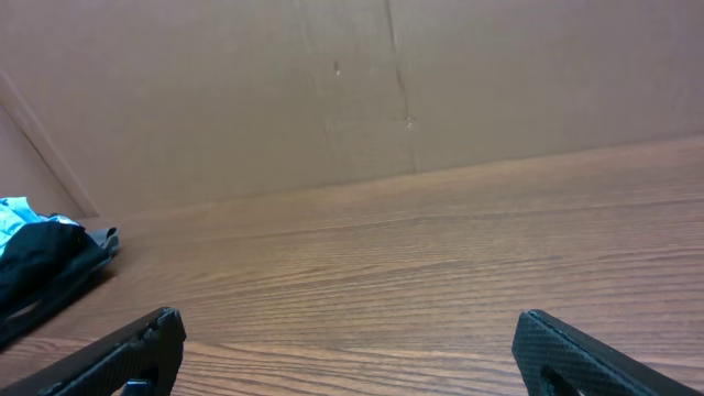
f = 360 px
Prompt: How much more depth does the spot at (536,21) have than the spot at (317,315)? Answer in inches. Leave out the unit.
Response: 4.7

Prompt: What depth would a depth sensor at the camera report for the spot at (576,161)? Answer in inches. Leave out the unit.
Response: 20.5

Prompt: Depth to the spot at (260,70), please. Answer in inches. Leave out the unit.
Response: 24.6

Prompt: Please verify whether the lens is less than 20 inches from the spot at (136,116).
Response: no

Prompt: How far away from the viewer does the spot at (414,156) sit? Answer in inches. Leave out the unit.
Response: 24.5

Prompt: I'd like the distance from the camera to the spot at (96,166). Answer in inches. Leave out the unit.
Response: 32.7

